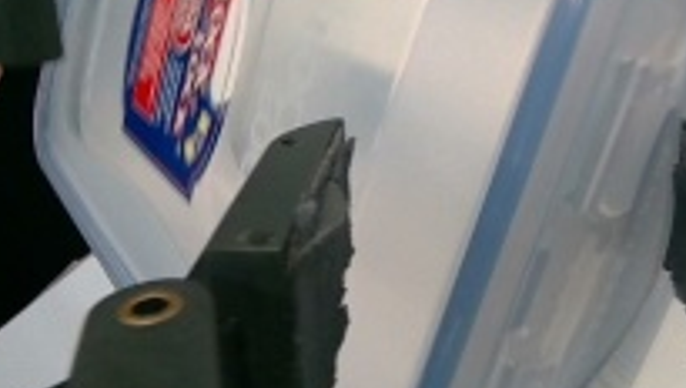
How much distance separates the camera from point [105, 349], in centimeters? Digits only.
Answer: 6.5
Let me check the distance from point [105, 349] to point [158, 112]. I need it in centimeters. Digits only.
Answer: 16.8
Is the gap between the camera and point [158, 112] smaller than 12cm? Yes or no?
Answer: No
